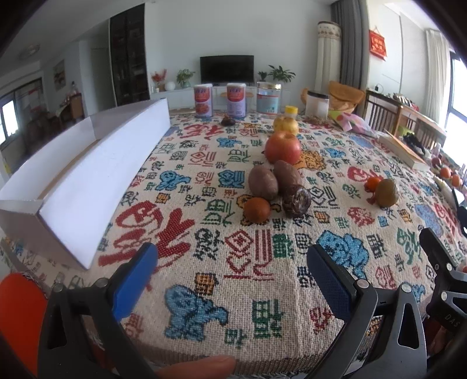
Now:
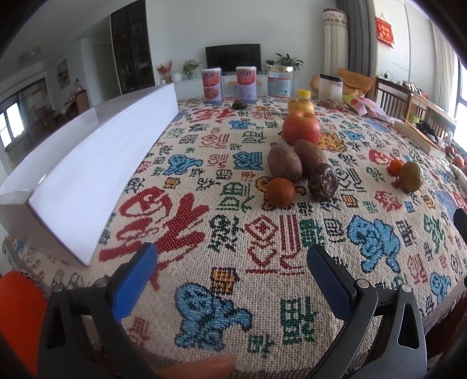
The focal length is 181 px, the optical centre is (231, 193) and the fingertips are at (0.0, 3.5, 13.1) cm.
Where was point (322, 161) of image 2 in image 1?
[297, 181]
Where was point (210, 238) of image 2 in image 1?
[195, 248]
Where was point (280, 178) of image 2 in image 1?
[256, 198]
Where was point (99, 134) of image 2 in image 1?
[99, 151]
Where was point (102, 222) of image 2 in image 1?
[100, 231]
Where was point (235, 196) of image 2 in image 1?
[218, 212]
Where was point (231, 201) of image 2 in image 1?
[214, 217]
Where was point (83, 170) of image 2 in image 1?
[85, 185]
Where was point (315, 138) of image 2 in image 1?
[294, 159]
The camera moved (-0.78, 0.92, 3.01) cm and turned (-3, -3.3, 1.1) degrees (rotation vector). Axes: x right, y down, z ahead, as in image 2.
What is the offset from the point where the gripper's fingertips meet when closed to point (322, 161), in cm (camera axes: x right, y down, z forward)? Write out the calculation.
Match in image 1: (297, 181)
Lens distortion: too large to triangulate
Estimated depth ≈ 19.5 cm
Right of the camera ≈ 11.0 cm
Down from the camera ≈ -3.9 cm
From the fingertips = (right, down, depth) - fingertips = (11.0, -3.9, 19.5) - (0.0, 3.5, 13.1) = (11.0, -7.4, 6.4) cm
Between the fingers? no
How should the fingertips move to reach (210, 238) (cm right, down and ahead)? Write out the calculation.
Match in image 1: (195, 248)
Lens distortion: small
With the camera's turn undone = (195, 248) rotated by (3, 3.3, -1.1) degrees = (207, 238)
Shift in x = 207 - 210 = -3 px, too small to triangulate
Estimated depth ≈ 16.5 cm
Right of the camera ≈ -1.9 cm
Down from the camera ≈ 4.3 cm
From the fingertips = (right, down, depth) - fingertips = (-1.9, 4.3, 16.5) - (0.0, 3.5, 13.1) = (-1.9, 0.8, 3.4) cm
Between the fingers? no
